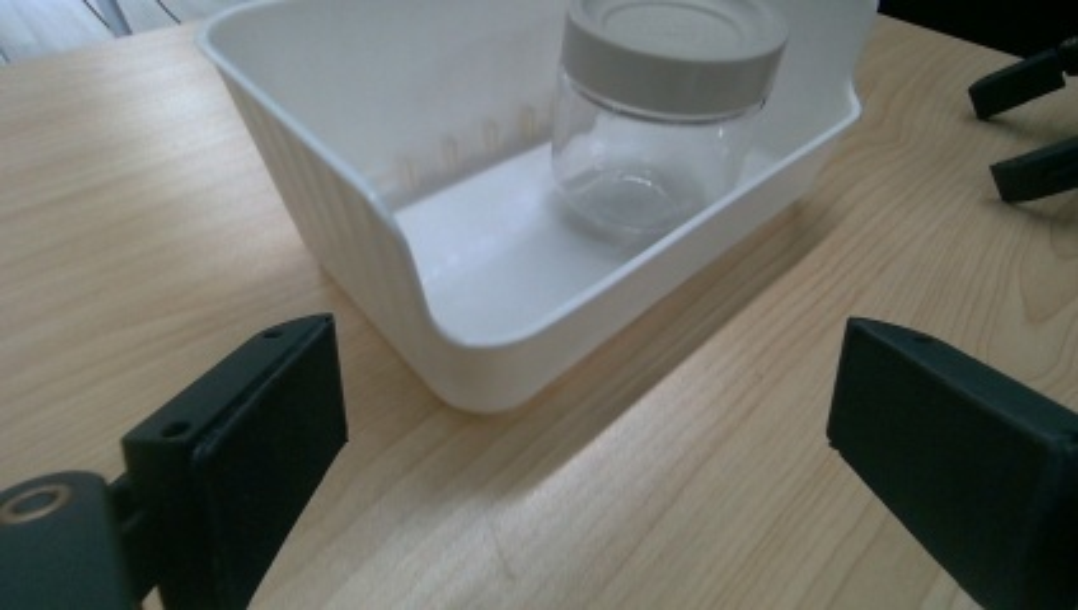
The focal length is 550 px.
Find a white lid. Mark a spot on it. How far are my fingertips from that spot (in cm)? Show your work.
Where the fingertips would meet: pixel (586, 342), depth ≈ 11.4 cm
White lid: pixel (667, 57), depth ≈ 17.1 cm
Ahead = object depth − fingertip depth = 17.1 − 11.4 = 5.7 cm
Right of the fingertips ≈ 3.0 cm
Down from the fingertips ≈ -8.5 cm
Total distance = √(ahead² + right² + down²) = √(5.7² + 3.0² + (-8.5)²) = 10.7 cm
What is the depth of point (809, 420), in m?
0.19
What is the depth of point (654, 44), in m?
0.19
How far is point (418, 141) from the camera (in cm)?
25.3
